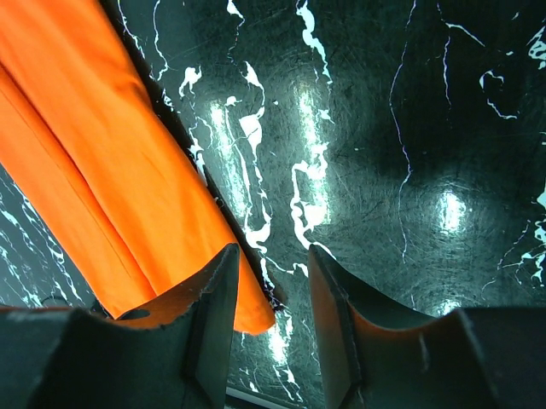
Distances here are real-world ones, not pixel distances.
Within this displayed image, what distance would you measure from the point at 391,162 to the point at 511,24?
70 millimetres

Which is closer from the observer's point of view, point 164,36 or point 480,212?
point 480,212

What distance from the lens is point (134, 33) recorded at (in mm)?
201

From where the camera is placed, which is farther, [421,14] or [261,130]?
[261,130]

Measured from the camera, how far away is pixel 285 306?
0.250 metres

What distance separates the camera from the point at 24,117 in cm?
27.2

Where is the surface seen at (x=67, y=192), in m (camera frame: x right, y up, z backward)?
(-0.186, 0.014, -0.295)

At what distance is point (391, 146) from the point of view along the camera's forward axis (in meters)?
0.164

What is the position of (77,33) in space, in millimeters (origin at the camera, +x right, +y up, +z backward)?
(-127, 111, -210)

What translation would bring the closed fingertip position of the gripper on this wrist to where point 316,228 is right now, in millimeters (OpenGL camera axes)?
(26, 7, -57)

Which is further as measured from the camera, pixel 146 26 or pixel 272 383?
pixel 272 383

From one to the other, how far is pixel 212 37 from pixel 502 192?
164 millimetres

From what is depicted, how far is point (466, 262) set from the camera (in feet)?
0.570

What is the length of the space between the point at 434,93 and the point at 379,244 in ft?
0.281

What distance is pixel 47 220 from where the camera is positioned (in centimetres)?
33.7

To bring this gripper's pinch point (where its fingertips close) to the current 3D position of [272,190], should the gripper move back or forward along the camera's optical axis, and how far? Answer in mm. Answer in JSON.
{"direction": "forward", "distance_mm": 58}

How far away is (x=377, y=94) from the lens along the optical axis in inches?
6.15

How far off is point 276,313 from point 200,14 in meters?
0.207

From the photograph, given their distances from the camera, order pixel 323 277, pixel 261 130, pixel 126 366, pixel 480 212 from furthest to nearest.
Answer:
pixel 261 130 → pixel 480 212 → pixel 323 277 → pixel 126 366

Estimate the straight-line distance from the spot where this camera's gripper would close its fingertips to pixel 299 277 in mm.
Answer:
88

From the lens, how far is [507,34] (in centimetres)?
12.6

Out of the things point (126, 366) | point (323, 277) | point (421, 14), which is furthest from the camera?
point (421, 14)

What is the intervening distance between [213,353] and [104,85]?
194 mm

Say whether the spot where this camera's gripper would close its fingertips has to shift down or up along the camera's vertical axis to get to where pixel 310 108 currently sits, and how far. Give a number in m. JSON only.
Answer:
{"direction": "up", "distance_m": 0.071}

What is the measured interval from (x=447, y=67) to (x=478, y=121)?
2.7 cm

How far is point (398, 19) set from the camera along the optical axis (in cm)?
13.9

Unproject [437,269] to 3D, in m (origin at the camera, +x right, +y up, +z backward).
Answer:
(0.088, -0.034, -0.183)
